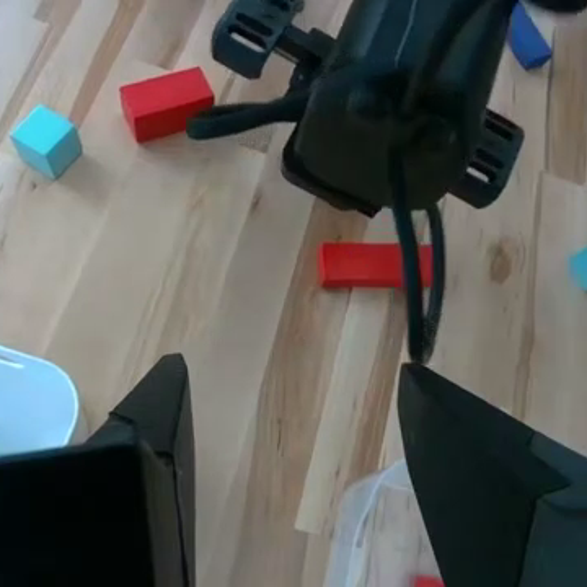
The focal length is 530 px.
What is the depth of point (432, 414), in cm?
8.6
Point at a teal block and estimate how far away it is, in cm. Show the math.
Position in the image: (46, 137)
Edge pixels: (26, 163), (67, 121)
Span in the image = sqrt((67 - 26)^2 + (163 - 121)^2) = 59 px
Physical span: about 4.0 cm
Depth = focal length * physical span / span in the image = 530 * 4.0 / 59 = 35.9 cm
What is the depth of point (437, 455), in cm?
8.4
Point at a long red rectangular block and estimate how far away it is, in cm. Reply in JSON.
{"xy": [357, 263], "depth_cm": 37.0}
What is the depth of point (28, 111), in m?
0.375
